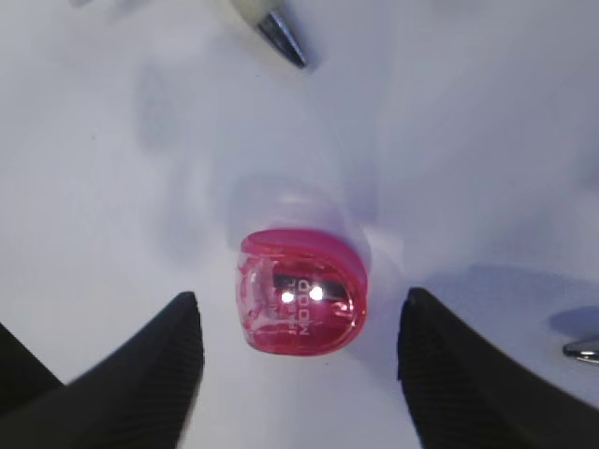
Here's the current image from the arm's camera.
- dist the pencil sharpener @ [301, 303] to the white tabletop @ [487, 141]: 2.8 inches
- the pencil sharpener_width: 1.6 inches
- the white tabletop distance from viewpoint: 5.3 inches
